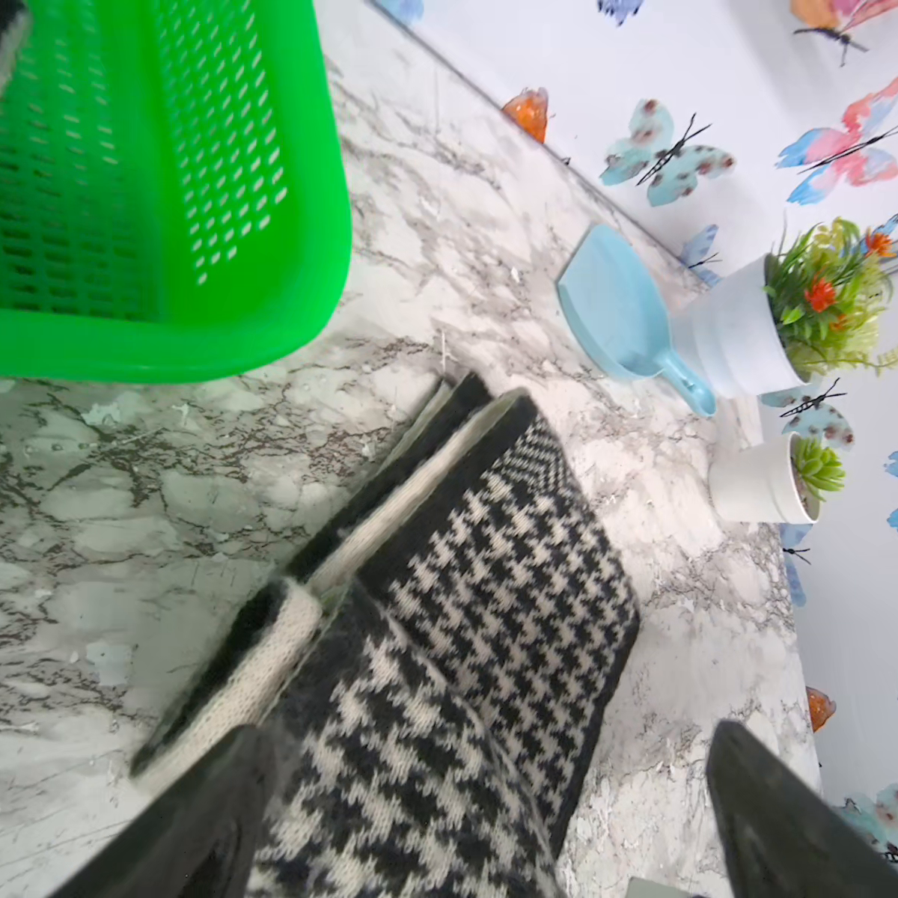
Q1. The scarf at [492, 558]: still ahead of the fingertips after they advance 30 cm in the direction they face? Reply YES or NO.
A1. NO

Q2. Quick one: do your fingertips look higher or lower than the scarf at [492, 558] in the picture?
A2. lower

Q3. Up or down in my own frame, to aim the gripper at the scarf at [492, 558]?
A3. down

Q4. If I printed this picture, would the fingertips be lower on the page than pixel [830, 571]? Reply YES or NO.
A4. YES

